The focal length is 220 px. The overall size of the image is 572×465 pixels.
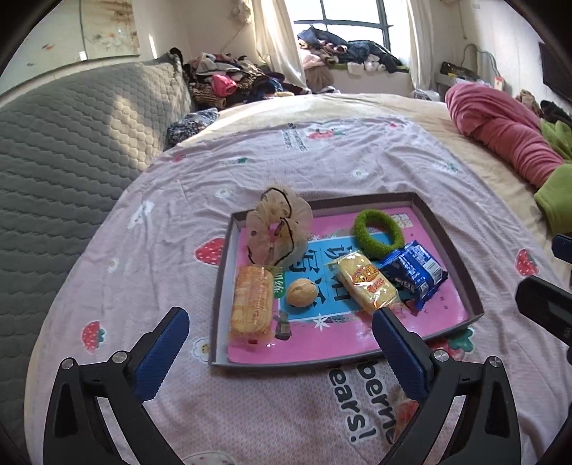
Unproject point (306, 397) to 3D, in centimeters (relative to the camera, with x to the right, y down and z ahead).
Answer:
(2.3, 14.7, 17.7)

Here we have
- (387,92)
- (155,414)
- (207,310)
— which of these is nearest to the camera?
(155,414)

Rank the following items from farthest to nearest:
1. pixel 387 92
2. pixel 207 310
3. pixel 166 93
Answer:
pixel 387 92, pixel 166 93, pixel 207 310

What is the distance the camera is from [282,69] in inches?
65.57

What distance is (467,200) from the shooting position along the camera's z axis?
0.307 m

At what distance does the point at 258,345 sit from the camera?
0.686ft

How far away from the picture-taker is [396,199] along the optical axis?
12.54 inches

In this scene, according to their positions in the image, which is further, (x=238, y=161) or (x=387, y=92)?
(x=387, y=92)

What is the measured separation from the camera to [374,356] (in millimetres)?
190

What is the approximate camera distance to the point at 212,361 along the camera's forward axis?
7.37 inches

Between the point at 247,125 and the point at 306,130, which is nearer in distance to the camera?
the point at 306,130

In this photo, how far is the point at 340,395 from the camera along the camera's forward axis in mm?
172

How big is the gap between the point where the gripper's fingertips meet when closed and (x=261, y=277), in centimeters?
11.1

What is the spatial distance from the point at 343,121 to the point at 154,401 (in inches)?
33.58

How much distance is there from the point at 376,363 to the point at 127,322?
327mm

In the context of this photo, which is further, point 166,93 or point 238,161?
point 166,93

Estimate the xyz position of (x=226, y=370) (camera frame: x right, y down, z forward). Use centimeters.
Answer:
(-6.1, 13.5, 20.7)

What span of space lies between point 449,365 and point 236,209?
376mm

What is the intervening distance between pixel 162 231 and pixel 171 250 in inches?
2.65

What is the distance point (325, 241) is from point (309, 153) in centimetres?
27.9

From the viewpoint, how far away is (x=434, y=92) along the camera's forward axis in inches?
63.77

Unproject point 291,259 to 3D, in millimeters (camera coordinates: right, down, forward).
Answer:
(11, 18, 280)

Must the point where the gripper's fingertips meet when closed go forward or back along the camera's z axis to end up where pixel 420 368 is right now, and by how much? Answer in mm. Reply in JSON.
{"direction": "back", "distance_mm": 70}

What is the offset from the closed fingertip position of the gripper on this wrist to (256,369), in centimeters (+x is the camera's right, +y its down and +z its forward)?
(-2.4, 8.2, 5.2)

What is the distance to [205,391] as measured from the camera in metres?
0.187

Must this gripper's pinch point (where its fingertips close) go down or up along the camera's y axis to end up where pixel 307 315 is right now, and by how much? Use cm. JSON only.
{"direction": "down", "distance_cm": 4.3}

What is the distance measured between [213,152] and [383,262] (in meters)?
0.558
